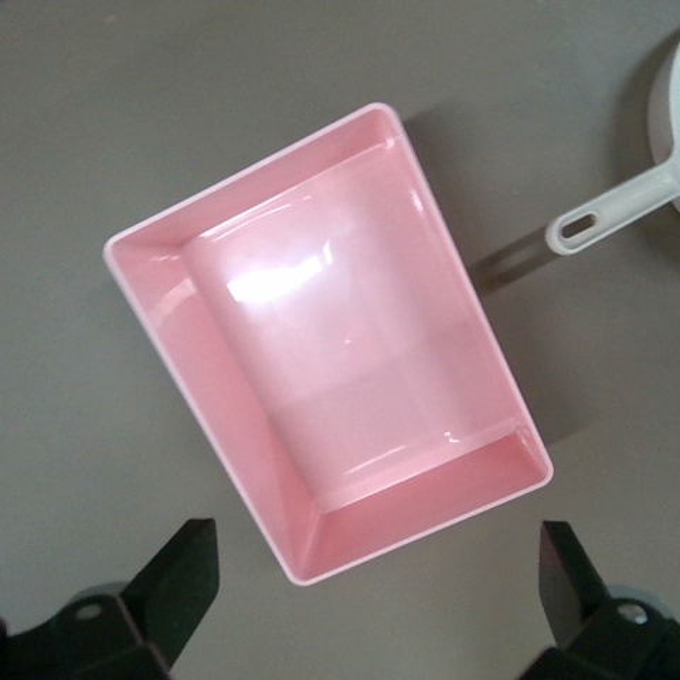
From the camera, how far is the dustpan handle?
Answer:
428 mm
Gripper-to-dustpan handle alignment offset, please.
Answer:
198 mm right, then 160 mm up
